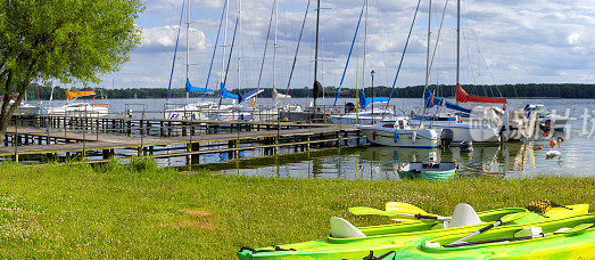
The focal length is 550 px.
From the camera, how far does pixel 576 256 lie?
27.4 ft

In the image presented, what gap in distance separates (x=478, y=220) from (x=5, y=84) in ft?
73.8

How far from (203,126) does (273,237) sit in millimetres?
42178

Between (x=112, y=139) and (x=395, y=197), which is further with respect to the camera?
(x=112, y=139)

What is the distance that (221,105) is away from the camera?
63808 mm

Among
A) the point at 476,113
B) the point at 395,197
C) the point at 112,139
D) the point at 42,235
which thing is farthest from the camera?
the point at 476,113

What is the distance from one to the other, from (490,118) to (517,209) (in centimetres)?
3605

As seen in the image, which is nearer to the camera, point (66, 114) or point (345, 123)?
point (345, 123)

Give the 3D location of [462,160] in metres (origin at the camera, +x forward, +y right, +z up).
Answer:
(36.08, 10.64, -1.95)

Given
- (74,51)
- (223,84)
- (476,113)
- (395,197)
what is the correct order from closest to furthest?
(395,197) < (74,51) < (476,113) < (223,84)

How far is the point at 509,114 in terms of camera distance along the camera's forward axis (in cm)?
4812

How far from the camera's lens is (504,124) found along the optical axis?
151ft

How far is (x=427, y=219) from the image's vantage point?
9855mm

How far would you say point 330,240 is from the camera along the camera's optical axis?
8.60 metres

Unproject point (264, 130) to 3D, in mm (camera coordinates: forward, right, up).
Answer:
(41489, -2534, -43)

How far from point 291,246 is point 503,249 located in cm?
306

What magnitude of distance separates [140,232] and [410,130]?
32108 millimetres

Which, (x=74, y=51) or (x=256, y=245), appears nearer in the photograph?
(x=256, y=245)

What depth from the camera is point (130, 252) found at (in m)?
9.40

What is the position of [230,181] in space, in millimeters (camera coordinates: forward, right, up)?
(17876, -2215, -1702)

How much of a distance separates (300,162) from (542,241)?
26138 mm

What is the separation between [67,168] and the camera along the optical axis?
63.9 ft

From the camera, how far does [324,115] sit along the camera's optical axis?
173ft
